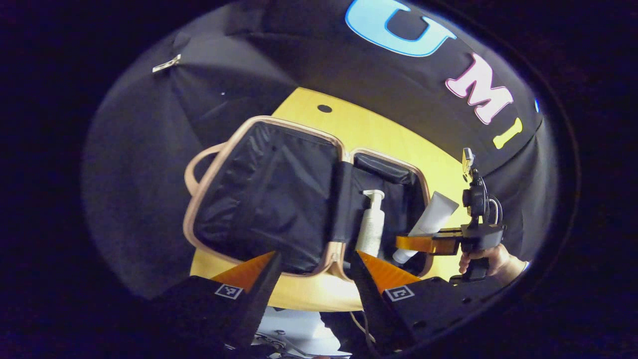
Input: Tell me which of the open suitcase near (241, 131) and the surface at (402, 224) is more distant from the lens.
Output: The surface at (402, 224) is further.
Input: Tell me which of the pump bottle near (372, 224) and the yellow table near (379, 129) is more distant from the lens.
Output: The yellow table is further.
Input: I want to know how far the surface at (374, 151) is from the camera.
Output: It's roughly 0.351 meters from the lens.
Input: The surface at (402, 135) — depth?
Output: 0.553 meters.
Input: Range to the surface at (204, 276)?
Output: Its depth is about 0.171 meters.
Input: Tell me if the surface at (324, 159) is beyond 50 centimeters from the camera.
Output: No.
